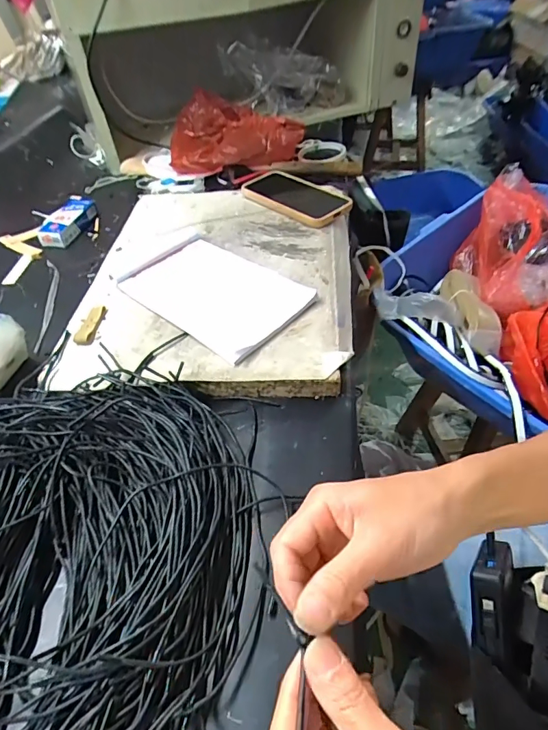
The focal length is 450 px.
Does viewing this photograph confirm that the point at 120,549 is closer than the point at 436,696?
Yes

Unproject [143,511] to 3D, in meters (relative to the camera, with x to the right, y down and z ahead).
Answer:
(-0.100, 0.112, 0.340)

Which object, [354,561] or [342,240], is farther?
[342,240]

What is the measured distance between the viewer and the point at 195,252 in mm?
566

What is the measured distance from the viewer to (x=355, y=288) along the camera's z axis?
64.3 cm

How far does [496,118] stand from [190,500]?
8.494 feet

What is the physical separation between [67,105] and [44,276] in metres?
0.667

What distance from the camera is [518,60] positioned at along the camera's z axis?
2.132 m

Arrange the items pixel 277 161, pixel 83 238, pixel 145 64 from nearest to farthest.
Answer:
pixel 83 238 < pixel 277 161 < pixel 145 64

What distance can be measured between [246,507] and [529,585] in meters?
0.243

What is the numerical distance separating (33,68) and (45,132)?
37.6cm

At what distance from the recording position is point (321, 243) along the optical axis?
1.863ft

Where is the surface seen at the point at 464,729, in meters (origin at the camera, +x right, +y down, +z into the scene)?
(0.332, 0.635, 0.776)

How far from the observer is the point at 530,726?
29.6cm

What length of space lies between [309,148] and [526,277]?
1.483 feet

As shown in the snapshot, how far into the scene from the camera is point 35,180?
81.2cm

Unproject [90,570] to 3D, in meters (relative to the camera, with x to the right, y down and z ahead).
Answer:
(-0.132, 0.148, 0.320)

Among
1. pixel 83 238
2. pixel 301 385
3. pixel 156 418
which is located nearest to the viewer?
pixel 156 418

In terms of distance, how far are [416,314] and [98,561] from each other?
0.515 metres

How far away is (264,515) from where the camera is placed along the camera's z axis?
357 millimetres

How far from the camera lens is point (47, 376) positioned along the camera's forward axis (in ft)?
1.436

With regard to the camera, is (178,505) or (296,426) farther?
(296,426)

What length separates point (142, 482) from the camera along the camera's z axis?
1.163 feet
